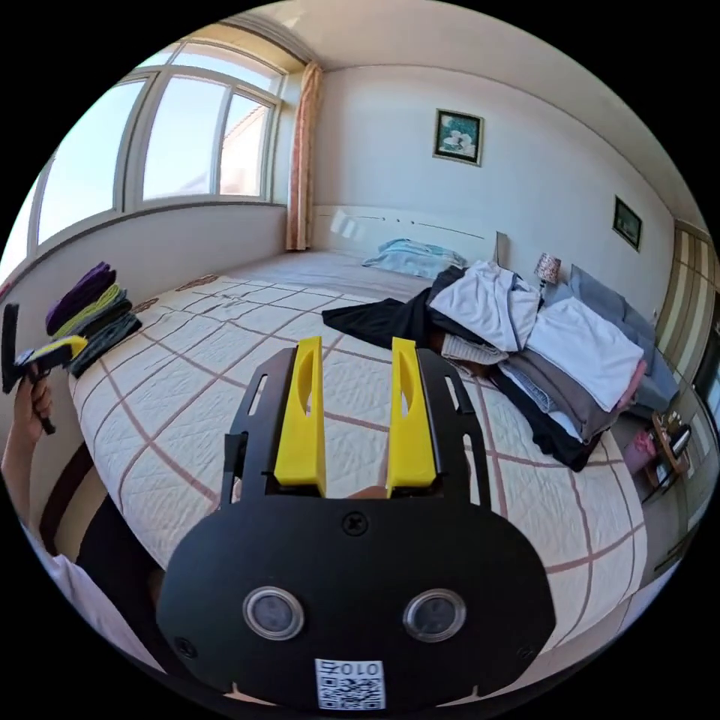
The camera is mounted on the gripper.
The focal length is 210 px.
(1) Which one is more in the foreground, point (355, 360) or point (445, 469)?
Solution: point (445, 469)
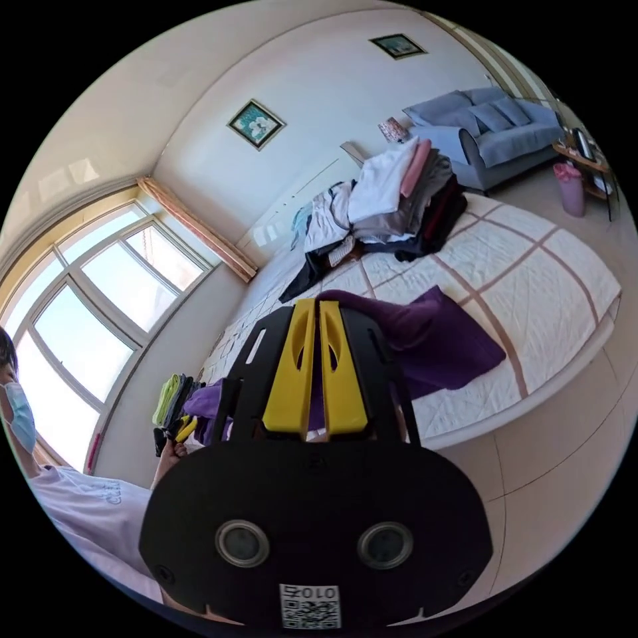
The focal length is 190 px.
(2) Which one is more in the foreground, point (437, 387) or point (177, 312)?
Solution: point (437, 387)
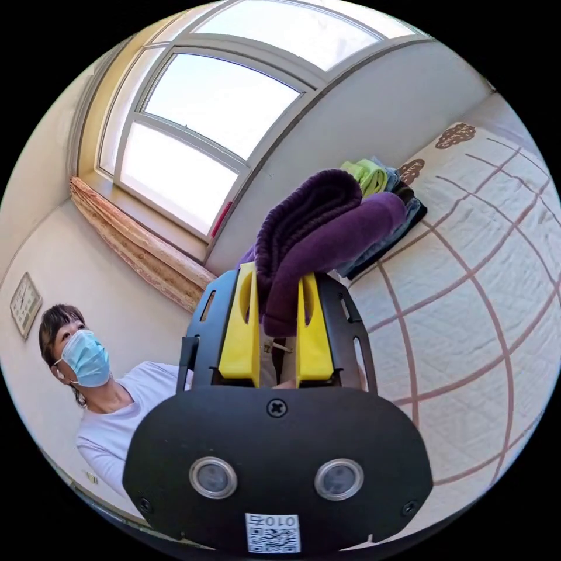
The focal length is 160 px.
(3) Which one is more in the foreground, point (200, 155) or point (218, 368)?
Solution: point (218, 368)
